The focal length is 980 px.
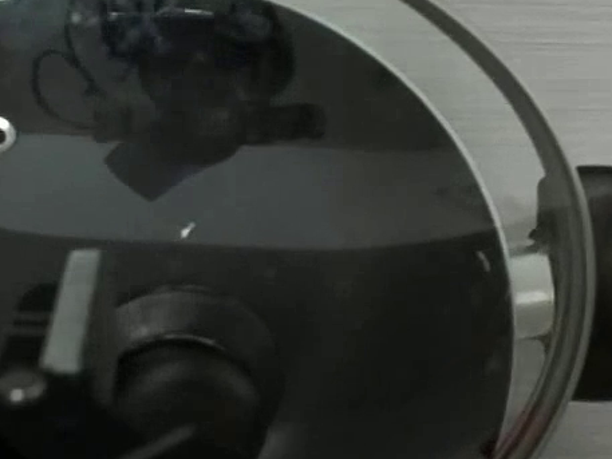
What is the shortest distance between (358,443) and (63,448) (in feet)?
0.704

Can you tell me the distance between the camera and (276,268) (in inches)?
11.26

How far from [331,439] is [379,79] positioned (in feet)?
0.367

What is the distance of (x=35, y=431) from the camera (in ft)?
0.350

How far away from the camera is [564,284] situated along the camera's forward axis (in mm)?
305

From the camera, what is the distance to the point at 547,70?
16.30 inches

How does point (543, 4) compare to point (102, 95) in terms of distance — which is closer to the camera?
point (102, 95)

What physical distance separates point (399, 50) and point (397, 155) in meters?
0.031

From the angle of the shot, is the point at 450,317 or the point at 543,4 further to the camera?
the point at 543,4

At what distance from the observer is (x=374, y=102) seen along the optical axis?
10.93 inches

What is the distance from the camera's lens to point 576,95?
420 millimetres

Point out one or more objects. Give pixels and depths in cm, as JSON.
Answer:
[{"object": "lid", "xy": [168, 190], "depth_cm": 27.2}, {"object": "black knob", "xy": [186, 384], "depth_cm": 24.2}]

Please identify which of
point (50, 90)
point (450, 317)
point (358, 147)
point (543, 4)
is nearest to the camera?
point (50, 90)

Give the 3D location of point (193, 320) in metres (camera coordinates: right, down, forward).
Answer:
(-0.030, 0.024, 0.256)

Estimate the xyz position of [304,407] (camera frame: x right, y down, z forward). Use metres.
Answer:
(-0.001, 0.054, 0.303)

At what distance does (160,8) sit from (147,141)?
3.6cm

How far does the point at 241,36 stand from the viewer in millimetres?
265

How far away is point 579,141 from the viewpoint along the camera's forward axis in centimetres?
42.7
